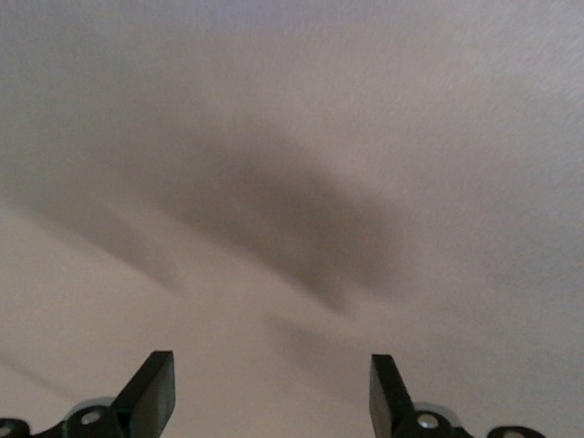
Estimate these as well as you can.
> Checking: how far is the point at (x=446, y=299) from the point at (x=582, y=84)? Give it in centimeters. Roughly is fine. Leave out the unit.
9
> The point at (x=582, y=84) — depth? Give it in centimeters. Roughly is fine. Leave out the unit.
13
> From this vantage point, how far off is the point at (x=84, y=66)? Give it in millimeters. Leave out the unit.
164
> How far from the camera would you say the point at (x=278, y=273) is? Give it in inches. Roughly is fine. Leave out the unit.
7
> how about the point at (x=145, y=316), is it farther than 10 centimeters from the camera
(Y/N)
Y
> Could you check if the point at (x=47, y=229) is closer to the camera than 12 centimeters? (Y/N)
N
